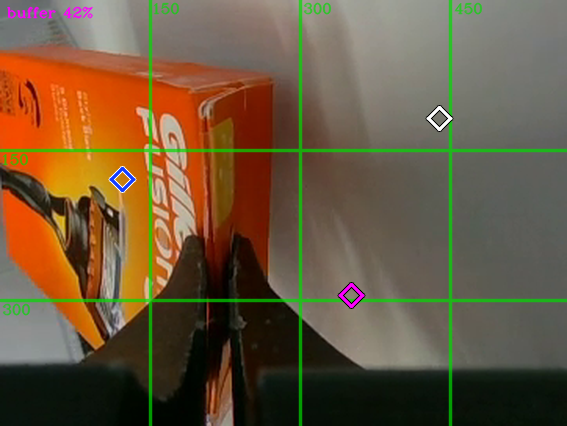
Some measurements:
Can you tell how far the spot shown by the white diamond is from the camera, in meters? about 0.105 m
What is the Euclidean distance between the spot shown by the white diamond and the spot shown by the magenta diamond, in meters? about 0.066 m
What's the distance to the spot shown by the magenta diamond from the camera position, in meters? about 0.159 m
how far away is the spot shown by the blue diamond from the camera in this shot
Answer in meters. about 0.170 m
